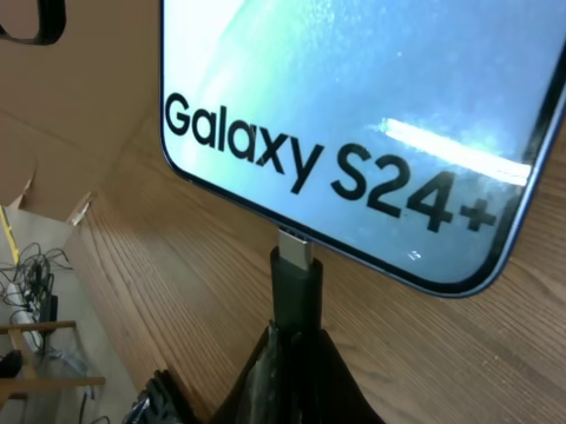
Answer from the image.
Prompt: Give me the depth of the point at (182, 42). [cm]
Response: around 7.7 cm

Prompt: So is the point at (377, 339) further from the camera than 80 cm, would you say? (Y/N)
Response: N

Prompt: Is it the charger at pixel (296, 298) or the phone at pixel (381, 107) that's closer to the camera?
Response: the phone

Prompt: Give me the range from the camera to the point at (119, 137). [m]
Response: around 0.760 m

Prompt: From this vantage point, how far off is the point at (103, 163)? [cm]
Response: around 76.7 cm

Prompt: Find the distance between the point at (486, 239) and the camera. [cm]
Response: around 4.9 cm

